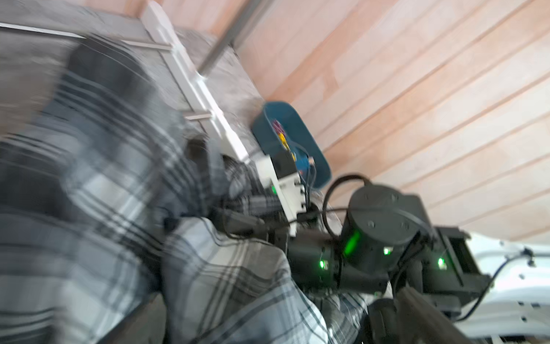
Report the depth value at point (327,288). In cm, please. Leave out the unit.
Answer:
24.8
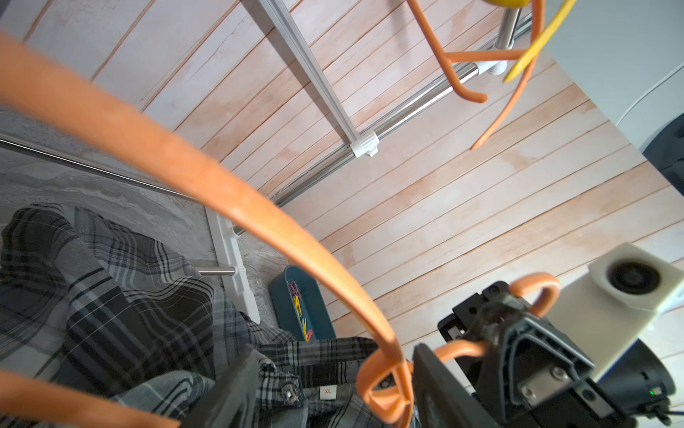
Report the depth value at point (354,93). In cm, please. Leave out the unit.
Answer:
61.3
